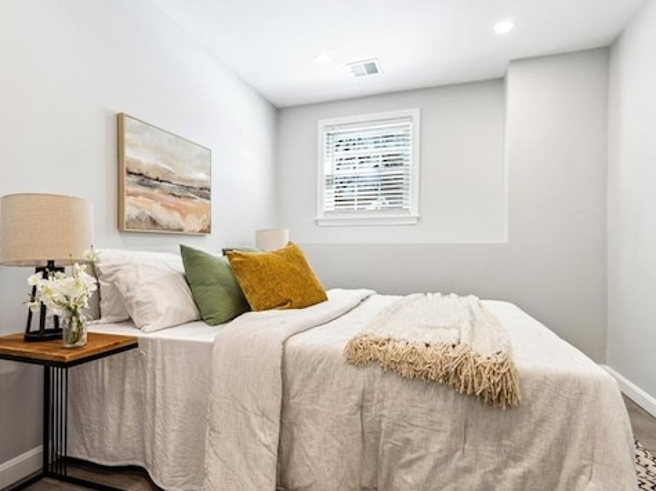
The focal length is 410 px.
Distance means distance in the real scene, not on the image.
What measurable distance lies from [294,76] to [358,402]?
126 inches

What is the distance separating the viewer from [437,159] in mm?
4181

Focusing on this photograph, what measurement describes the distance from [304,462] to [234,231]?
2.52m

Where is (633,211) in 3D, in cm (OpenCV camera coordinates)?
(207, -22, 300)

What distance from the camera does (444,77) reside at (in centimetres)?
397

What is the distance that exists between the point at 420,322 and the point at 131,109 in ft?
6.69

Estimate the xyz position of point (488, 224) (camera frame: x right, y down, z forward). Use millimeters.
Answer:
(1495, -195, 4032)

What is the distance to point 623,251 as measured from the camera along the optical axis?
3146mm

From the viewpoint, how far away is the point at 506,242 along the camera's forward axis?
364 cm

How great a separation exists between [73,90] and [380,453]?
217cm

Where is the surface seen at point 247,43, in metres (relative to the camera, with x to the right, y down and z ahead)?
(-0.62, -1.55, 3.20)

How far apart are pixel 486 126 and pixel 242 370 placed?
3513 millimetres

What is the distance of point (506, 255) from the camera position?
3.62m

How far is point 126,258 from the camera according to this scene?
6.59 feet

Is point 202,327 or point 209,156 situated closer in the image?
point 202,327

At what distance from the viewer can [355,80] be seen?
155 inches

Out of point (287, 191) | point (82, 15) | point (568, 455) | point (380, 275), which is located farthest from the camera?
point (287, 191)

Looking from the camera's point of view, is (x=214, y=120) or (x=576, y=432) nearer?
(x=576, y=432)

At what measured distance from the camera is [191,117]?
119 inches

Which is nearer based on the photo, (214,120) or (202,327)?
(202,327)

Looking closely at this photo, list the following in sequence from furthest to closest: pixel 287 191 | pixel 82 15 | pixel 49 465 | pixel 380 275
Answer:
1. pixel 287 191
2. pixel 380 275
3. pixel 82 15
4. pixel 49 465

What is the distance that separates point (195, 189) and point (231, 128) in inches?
34.7

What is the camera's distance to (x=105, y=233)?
2.24 m
